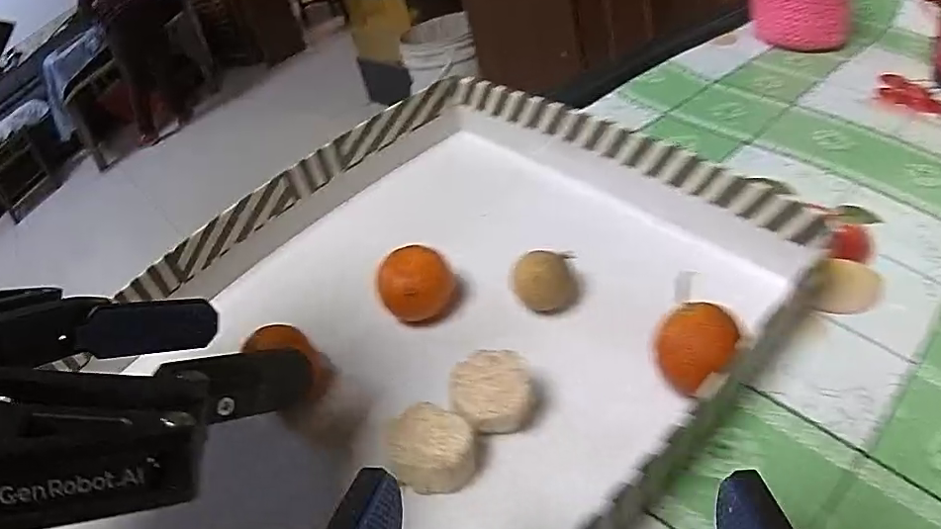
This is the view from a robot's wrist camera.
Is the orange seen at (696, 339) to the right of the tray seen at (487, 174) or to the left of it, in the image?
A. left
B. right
B
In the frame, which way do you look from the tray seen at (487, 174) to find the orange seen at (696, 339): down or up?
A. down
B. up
A
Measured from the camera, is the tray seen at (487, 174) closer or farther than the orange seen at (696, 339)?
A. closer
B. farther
B
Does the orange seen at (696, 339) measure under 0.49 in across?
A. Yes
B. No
B
